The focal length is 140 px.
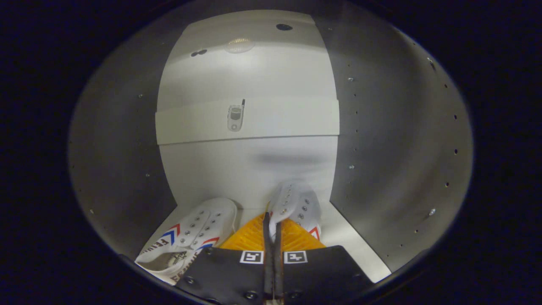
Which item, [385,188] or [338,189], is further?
[338,189]

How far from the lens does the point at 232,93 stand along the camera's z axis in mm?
192

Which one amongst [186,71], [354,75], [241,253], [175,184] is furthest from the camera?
[175,184]

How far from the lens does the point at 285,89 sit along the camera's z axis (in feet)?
0.649

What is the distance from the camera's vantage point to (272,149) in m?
0.221

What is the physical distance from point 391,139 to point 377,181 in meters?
0.060

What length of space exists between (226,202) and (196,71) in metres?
0.275

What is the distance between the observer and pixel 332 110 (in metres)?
0.211

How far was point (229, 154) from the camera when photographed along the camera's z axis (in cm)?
21.7

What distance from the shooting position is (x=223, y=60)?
0.172 m

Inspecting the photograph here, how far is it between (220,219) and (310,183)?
6.64 inches

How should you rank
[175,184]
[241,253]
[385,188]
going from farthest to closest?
[175,184]
[385,188]
[241,253]

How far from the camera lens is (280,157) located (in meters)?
0.226

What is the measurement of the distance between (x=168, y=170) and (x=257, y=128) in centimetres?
19.9

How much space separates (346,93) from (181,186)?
1.153ft

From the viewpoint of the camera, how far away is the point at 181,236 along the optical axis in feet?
0.386

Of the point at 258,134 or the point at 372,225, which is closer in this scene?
the point at 372,225

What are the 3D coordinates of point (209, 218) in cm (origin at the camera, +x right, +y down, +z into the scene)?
(-8.9, 9.5, 15.9)

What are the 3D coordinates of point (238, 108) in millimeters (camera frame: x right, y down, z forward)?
(-56, -89, 199)

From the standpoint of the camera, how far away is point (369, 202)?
14.4cm

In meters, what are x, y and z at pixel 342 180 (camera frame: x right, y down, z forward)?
(0.118, 0.044, 0.217)

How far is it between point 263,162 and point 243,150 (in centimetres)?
4.0

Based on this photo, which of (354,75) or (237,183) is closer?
(354,75)
